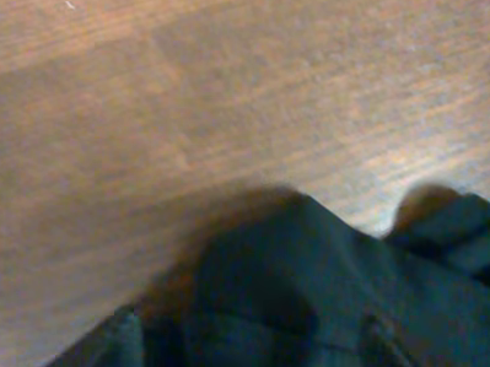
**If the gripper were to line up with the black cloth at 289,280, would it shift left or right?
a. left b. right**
b.

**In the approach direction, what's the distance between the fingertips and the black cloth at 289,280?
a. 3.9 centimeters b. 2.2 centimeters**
a.

